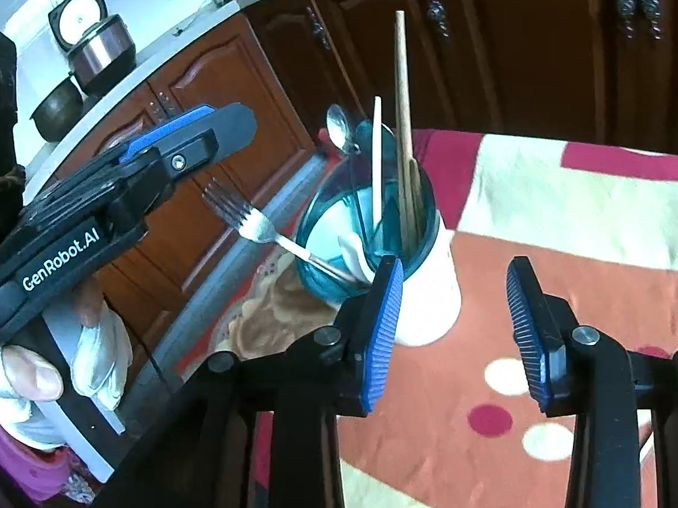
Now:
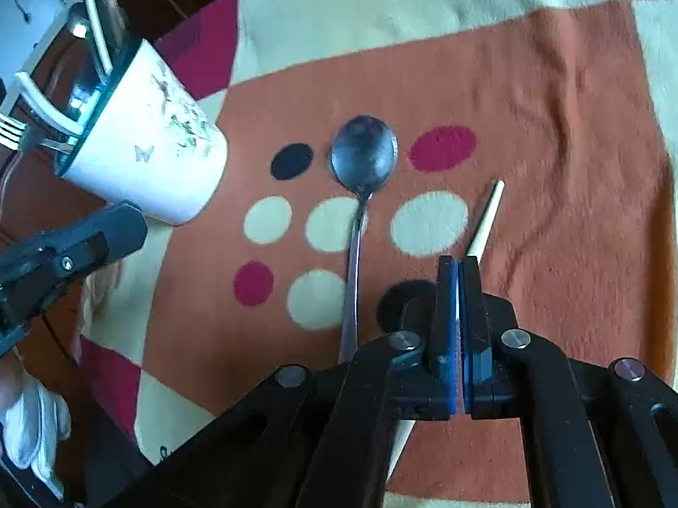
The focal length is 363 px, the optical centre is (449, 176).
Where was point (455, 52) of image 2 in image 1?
[663, 286]
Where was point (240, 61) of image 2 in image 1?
[471, 210]
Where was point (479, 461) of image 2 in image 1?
out of view
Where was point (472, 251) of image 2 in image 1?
hidden
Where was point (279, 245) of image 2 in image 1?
[518, 400]
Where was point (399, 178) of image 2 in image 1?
hidden
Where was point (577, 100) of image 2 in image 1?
out of view
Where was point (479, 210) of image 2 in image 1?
hidden
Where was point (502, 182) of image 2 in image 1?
out of view
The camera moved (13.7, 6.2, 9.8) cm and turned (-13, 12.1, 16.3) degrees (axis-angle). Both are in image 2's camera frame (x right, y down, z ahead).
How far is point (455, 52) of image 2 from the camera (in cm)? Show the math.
In image 1: (663, 286)
Lens distortion: too large to triangulate
Depth ≈ 22.0 cm
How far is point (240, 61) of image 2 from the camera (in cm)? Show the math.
In image 1: (471, 210)
Lens distortion: too large to triangulate
Depth ≈ 28.9 cm
